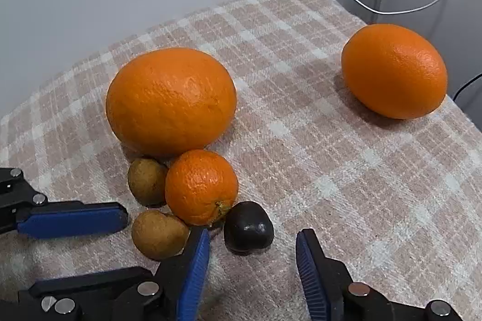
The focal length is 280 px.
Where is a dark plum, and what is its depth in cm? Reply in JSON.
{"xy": [248, 227], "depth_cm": 12.9}
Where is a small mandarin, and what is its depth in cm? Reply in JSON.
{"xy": [201, 187], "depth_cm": 12.6}
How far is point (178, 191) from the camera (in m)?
0.126
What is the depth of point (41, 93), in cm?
20.1
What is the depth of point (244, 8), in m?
0.251
